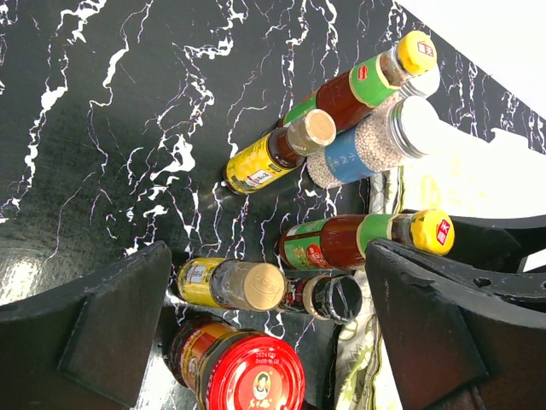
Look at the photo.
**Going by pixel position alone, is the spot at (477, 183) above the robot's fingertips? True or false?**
true

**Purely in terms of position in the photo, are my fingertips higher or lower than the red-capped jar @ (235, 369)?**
higher

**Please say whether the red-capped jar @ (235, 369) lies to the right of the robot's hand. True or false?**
false

